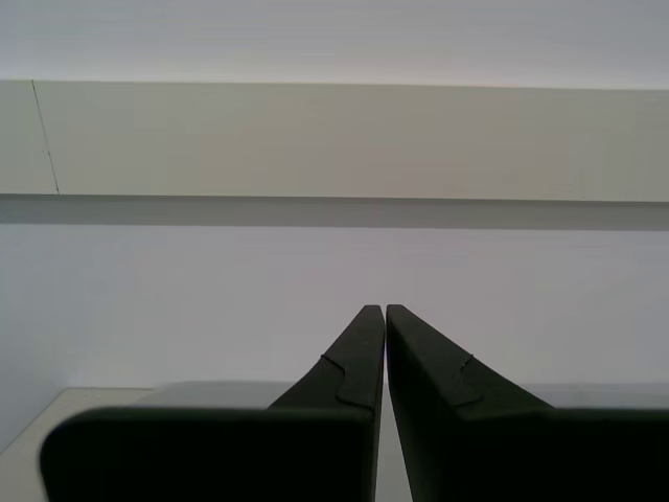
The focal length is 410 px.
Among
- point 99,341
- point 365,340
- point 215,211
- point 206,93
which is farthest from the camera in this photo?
point 99,341

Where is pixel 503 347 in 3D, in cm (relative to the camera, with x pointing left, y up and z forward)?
(-22.8, -13.2, 58.1)

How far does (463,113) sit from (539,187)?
0.123 m

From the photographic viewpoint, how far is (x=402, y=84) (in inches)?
16.23

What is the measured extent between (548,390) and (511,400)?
0.619 meters

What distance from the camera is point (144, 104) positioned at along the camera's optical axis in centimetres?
42.2

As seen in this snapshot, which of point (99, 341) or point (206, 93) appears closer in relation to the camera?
point (206, 93)

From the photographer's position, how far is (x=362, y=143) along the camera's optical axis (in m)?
0.437

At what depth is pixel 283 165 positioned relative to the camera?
445 mm

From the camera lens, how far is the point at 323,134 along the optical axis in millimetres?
433

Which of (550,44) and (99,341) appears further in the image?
(99,341)

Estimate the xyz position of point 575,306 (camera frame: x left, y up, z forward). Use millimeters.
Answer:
(-318, -71, 558)

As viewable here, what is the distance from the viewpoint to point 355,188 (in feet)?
1.491

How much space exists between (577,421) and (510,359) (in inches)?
24.07

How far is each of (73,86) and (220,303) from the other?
29.8cm

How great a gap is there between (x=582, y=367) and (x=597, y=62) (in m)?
0.410

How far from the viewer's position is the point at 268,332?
1.877 feet

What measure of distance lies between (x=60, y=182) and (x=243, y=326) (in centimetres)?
27.8

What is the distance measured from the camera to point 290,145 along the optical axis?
1.436 feet

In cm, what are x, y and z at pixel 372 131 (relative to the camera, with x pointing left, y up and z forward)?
(-3.2, 13.0, 43.2)

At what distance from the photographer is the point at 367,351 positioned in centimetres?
7.5

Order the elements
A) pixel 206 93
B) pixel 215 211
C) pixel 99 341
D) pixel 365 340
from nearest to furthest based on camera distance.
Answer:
pixel 365 340 → pixel 206 93 → pixel 215 211 → pixel 99 341

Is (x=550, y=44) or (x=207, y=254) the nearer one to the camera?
(x=550, y=44)
